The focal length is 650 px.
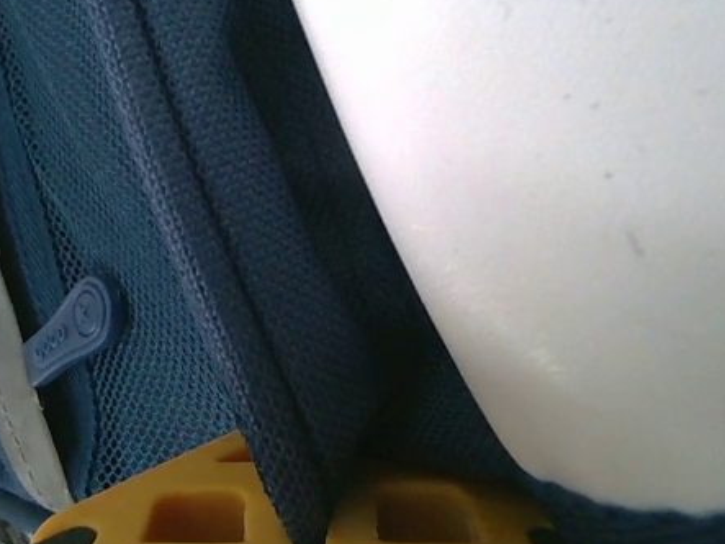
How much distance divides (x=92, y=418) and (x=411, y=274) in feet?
0.219

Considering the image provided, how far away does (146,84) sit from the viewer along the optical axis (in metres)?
0.066

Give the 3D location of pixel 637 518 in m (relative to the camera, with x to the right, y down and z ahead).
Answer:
(0.027, 0.024, 0.067)

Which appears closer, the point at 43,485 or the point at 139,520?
the point at 139,520

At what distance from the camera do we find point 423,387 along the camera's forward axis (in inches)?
3.25

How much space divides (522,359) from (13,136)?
0.291 feet

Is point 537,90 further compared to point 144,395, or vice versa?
point 144,395

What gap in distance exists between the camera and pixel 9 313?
0.114 meters

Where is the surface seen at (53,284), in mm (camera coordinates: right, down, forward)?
(-53, 2, 106)

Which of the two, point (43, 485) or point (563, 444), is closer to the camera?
point (563, 444)

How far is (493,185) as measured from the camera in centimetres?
6.2

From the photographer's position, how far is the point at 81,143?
0.089m

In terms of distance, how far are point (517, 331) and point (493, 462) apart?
0.064 ft

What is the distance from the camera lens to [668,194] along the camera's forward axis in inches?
2.16

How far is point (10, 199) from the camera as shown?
107mm

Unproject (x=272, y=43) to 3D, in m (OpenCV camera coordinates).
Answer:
(-0.010, -0.027, 0.073)

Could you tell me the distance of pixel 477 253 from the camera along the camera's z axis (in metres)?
0.066

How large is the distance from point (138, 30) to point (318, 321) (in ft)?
0.124

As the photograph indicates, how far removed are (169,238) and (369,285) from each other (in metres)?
0.026

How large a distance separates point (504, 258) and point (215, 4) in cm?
4.2

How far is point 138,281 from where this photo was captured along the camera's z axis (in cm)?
9.2
